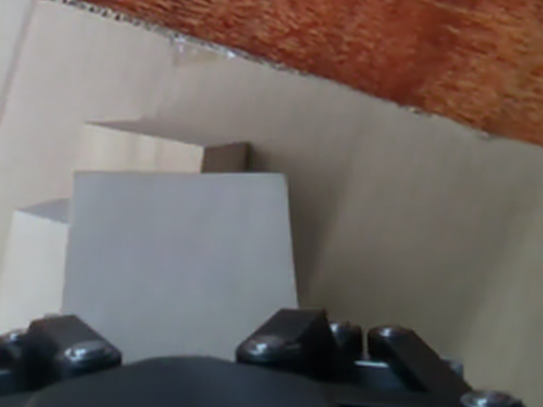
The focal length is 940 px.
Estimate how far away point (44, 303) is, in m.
0.347
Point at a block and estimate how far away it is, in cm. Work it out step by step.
Pixel: (120, 147)
Edge pixels: (78, 146), (247, 150)
Apparent size = √((247 - 78)² + (150 - 146)²) = 169 px
Physical size ≈ 7.9 cm
Distance = focal length · physical size / apparent size = 940 · 7.9 / 169 = 43.9 cm
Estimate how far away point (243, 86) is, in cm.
45.0
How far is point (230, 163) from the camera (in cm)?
42.7
